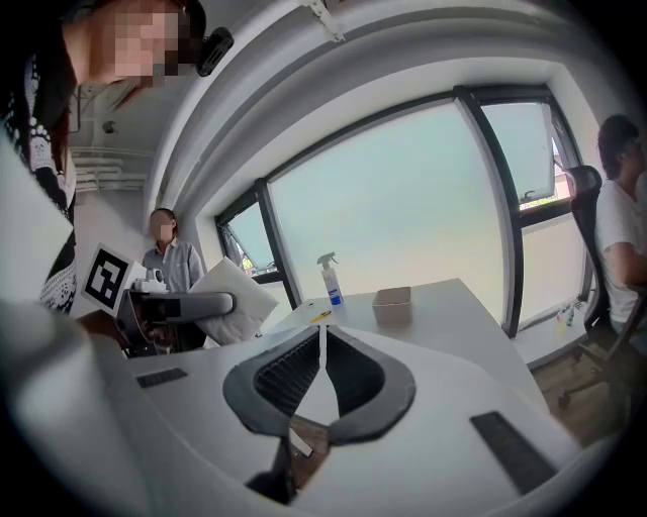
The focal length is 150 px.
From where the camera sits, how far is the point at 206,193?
1.235 metres

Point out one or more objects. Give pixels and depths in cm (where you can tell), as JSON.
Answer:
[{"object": "packet", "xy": [239, 303], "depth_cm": 16.4}, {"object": "container", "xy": [392, 303]}]

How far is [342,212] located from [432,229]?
1.988ft

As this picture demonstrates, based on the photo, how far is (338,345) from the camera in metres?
0.087

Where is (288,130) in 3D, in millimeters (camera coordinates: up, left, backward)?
(759, 221, -761)

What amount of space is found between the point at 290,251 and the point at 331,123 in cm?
102.4

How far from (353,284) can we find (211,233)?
171.8 centimetres

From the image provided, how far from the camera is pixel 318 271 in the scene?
1.232m

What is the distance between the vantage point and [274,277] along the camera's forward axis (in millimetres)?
1373

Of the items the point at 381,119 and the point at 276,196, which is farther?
the point at 276,196

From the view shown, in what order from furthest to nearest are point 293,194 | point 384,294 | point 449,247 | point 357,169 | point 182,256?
point 293,194, point 357,169, point 449,247, point 182,256, point 384,294

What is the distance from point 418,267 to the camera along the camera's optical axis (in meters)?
0.903

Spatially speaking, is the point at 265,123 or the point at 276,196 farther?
the point at 276,196

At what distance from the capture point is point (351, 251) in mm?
1085

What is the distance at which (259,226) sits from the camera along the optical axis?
4.814 ft

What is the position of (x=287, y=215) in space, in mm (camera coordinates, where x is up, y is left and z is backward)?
(347, 322, -1268)

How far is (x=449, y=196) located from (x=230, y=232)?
2174 millimetres

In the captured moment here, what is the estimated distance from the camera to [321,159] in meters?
1.045
